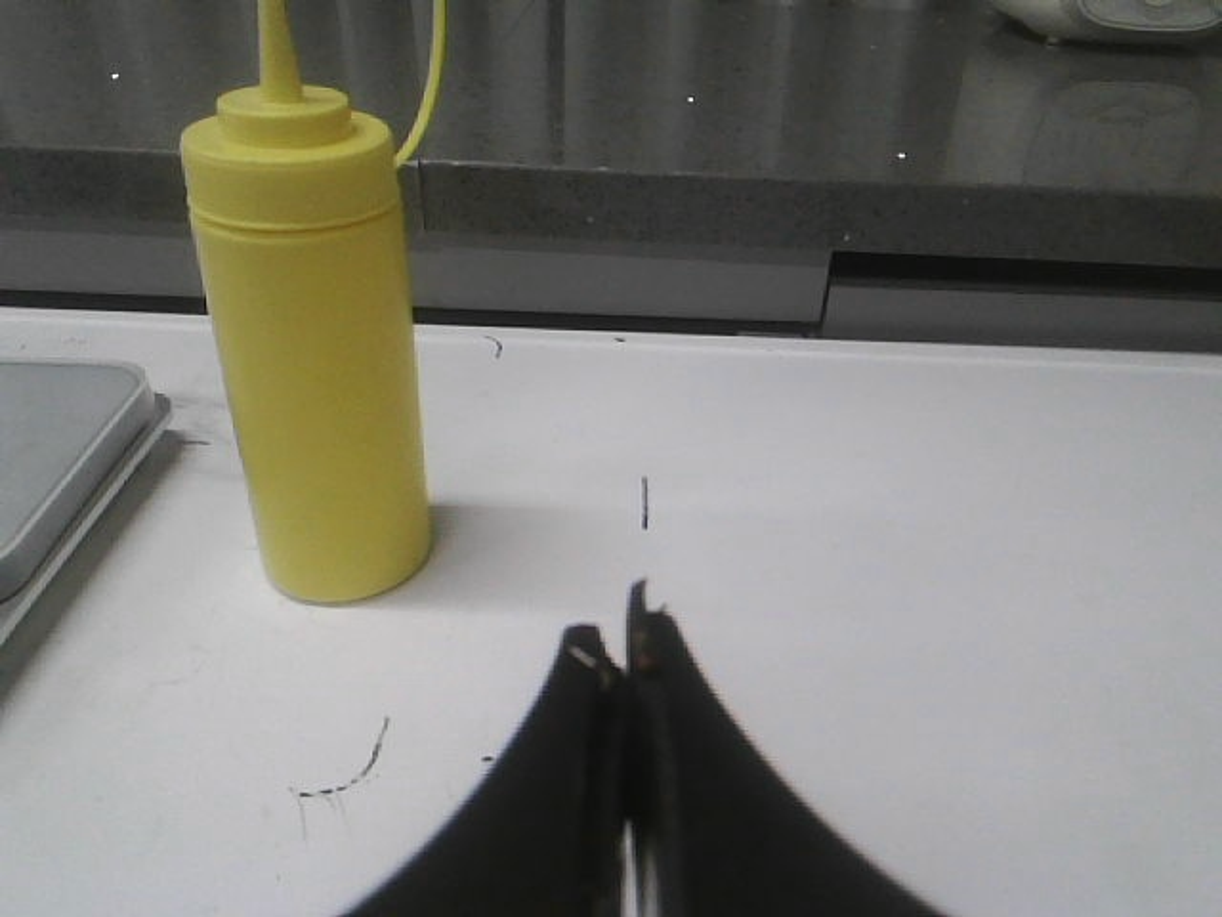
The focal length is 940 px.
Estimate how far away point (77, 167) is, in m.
0.496
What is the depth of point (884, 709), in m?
0.311
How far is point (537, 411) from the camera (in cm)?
46.7
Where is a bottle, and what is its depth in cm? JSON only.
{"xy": [319, 344], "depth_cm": 28.8}
